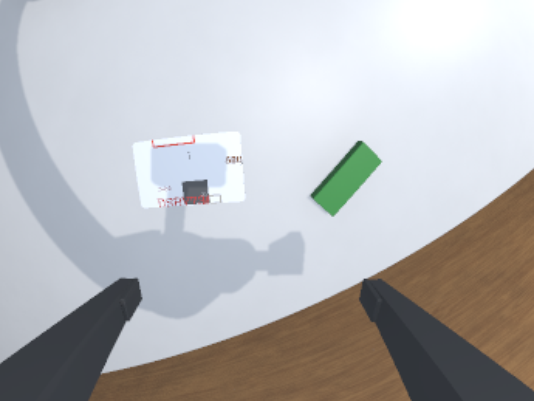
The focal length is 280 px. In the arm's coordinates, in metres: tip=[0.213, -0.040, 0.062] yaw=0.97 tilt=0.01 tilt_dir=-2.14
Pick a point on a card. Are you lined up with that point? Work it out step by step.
Card: at (189, 169)
Where the gripper would land: (252, 215)
Error right in the picture: about -0.047 m
Error up in the picture: about 0.037 m
Picture right, in the arm's axes = (cos(yaw), sin(yaw)) = (cos(0.97), sin(0.97)) = (0.565, 0.825)
Picture up, in the arm's axes = (-sin(yaw), cos(yaw)) = (-0.825, 0.565)
Move = error right * picture right + error up * picture up = -0.047 * (0.565, 0.825) + 0.037 * (-0.825, 0.565) = (-0.057, -0.018) m
New position = tip + move = (0.213, -0.040) + (-0.057, -0.018) = (0.156, -0.058) m
Distance to move = sqrt((-0.057)^2 + (-0.018)^2) = 0.060 m
Lined up (within 0.02 m)? 0.060 >= 0.02, so no
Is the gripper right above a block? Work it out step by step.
Block: at (345, 178)
Where the gripper would land: (252, 215)
Error right in the picture: about 0.070 m
Error up in the picture: about 0.034 m
Picture right, in the arm's axes = (cos(yaw), sin(yaw)) = (cos(0.97), sin(0.97)) = (0.565, 0.825)
Picture up, in the arm's axes = (-sin(yaw), cos(yaw)) = (-0.825, 0.565)
Move = error right * picture right + error up * picture up = 0.070 * (0.565, 0.825) + 0.034 * (-0.825, 0.565) = (0.011, 0.077) m
New position = tip + move = (0.213, -0.040) + (0.011, 0.077) = (0.224, 0.037) m
Distance to move = sqrt(0.011^2 + 0.077^2) = 0.078 m
Lined up (within 0.02 m)? 0.078 >= 0.02, so no
